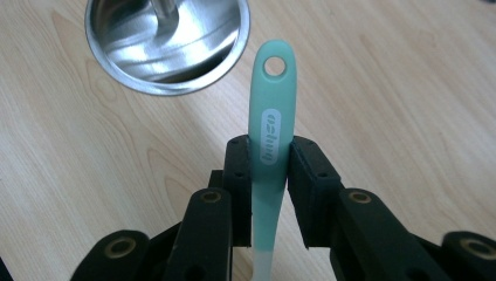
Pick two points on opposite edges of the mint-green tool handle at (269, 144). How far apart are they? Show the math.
Physical span ≈ 1.5 cm
Edges: (251, 144), (289, 146)
Span in the image = √((289 − 251)² + (146 − 144)²) = 38 px
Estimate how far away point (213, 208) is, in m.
0.065
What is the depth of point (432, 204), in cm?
22.2
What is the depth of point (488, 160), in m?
0.233
